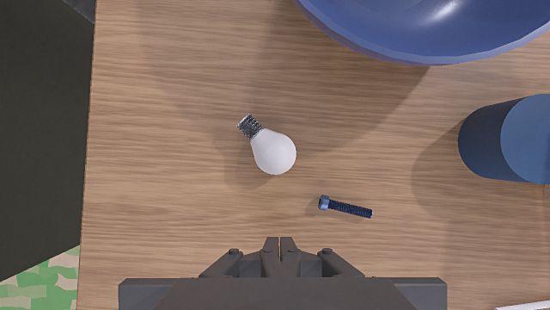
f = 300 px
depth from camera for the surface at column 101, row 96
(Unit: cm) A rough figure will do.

18 cm.

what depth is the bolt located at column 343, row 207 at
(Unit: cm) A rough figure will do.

18 cm.

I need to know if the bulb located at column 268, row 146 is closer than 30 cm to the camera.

Yes.

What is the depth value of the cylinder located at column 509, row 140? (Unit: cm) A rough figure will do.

15 cm.

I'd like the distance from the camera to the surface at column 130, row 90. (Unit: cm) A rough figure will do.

18 cm.

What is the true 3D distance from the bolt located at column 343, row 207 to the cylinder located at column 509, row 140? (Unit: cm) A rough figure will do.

9 cm.

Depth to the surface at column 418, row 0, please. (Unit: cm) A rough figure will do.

18 cm.

